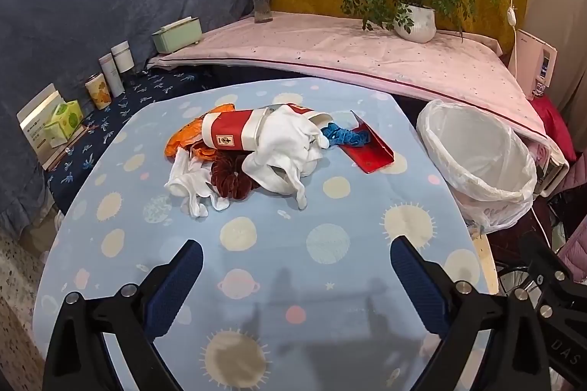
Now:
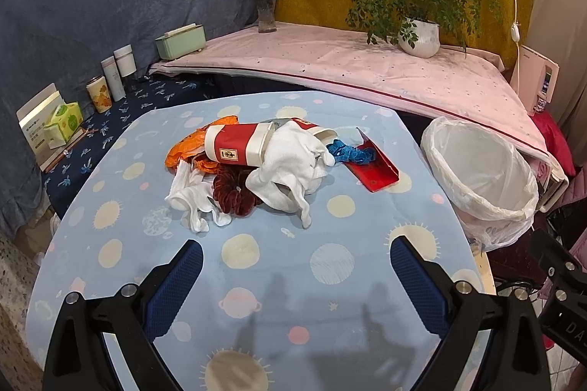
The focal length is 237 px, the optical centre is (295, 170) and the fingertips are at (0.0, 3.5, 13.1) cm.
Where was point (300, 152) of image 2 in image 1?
[294, 135]
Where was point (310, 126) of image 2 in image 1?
[305, 110]
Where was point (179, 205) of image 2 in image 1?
[178, 191]
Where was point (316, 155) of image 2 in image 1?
[311, 138]
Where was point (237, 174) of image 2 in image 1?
[234, 160]
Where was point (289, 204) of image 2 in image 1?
[285, 186]
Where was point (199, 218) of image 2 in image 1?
[198, 203]
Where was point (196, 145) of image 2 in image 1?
[194, 133]
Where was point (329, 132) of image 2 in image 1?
[324, 116]
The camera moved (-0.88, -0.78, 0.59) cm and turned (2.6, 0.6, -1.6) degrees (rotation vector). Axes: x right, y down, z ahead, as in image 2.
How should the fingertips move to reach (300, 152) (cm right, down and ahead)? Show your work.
Same point in image 1: (294, 135)
Lens distortion: small
Corrected for the turn = (294, 135) rotated by (-2.6, -0.6, 1.6) degrees = (292, 146)
Shift in x = 292 - 300 = -8 px, too small to triangulate
Estimated depth ≈ 26.3 cm
Right of the camera = (x - centre x) * depth / focal length = (300 - 295) * 26.3 / 237 = 0.6 cm
Down from the camera = (y - centre y) * depth / focal length = (152 - 170) * 26.3 / 237 = -2.0 cm
Offset = (right, down, depth) - fingertips = (0.6, -2.0, 26.3) - (0.0, 3.5, 13.1) = (0.6, -5.5, 13.2) cm
Between the fingers? no
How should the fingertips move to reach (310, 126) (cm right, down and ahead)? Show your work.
Same point in image 1: (305, 110)
Lens distortion: small
Corrected for the turn = (305, 110) rotated by (-2.6, -0.6, 1.6) degrees = (304, 122)
Shift in x = 304 - 310 = -6 px, too small to triangulate
Estimated depth ≈ 36.2 cm
Right of the camera ≈ 2.4 cm
Down from the camera ≈ -6.9 cm
Offset = (right, down, depth) - fingertips = (2.4, -6.9, 36.2) - (0.0, 3.5, 13.1) = (2.4, -10.4, 23.1) cm
Between the fingers? no
